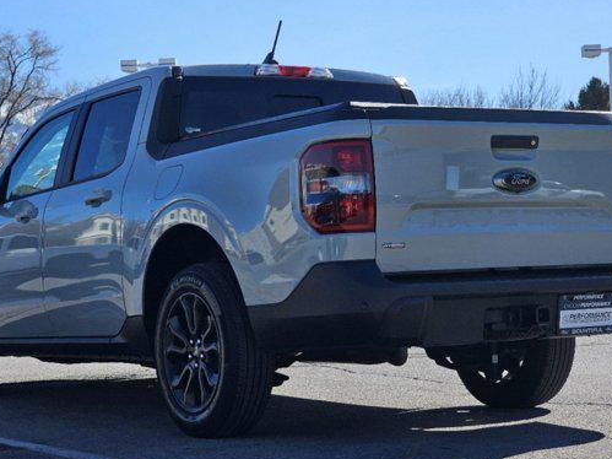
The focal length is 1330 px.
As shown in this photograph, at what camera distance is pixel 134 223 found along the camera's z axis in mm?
6692

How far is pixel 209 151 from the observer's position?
246 inches

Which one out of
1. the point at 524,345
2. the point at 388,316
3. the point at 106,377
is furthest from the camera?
the point at 106,377

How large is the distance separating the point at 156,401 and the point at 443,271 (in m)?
2.87

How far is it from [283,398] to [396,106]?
2756 millimetres

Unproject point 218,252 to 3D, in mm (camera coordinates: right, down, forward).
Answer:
(-410, 107, 6262)

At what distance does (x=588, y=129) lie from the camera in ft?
20.4

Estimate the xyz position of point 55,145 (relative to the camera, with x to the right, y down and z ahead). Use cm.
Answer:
(-150, -50, 796)

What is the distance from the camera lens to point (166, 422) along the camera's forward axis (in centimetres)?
700

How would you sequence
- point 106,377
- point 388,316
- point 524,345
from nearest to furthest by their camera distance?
1. point 388,316
2. point 524,345
3. point 106,377

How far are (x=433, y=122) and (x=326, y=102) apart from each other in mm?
1876

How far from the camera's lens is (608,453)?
555cm

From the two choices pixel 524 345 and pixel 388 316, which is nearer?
pixel 388 316

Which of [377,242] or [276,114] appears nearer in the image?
[377,242]

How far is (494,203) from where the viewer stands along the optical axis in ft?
19.4

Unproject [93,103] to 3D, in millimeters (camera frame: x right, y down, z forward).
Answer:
(-1223, -724, 7660)

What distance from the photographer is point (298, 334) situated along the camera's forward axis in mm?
5676

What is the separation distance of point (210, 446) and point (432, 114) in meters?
1.78

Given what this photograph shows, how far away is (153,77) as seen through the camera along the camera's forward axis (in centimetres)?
713

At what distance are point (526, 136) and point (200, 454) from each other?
2.03 m

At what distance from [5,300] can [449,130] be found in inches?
135

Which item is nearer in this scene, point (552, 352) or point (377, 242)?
point (377, 242)

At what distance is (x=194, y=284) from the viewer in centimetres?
618
